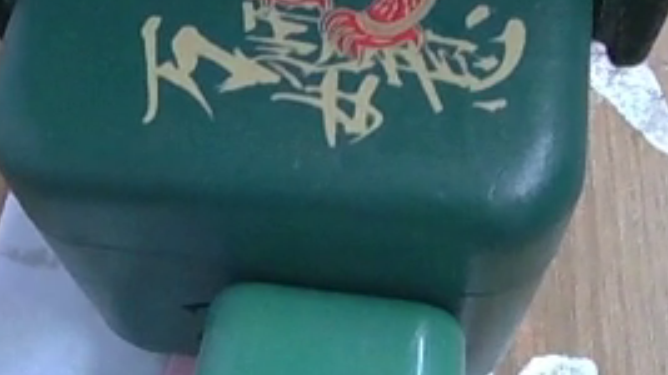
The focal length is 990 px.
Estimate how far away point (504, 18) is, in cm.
9.0
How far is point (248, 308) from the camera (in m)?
0.097
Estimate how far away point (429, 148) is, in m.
0.085
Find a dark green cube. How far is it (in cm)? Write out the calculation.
Location: (301, 38)
Edge pixels: (5, 39), (587, 78)
Size in the image = √((587 - 5)² + (78 - 39)²) = 583 px
True size ≈ 5.6 cm
Depth = focal length · true size / size in the image = 990 · 5.6 / 583 = 9.5 cm
